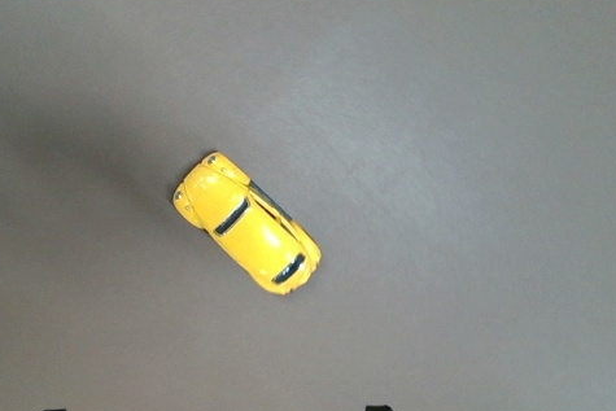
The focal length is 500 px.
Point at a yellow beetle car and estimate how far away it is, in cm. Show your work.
Position in the image: (218, 197)
Endpoints: (190, 173), (308, 279)
Size in the image = √((308 - 190)² + (279 - 173)²) = 159 px
Physical size ≈ 9.7 cm
Depth = focal length · physical size / size in the image = 500 · 9.7 / 159 = 30.5 cm
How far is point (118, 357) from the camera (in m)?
0.356
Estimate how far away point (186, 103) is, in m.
0.317
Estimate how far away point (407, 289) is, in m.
0.349
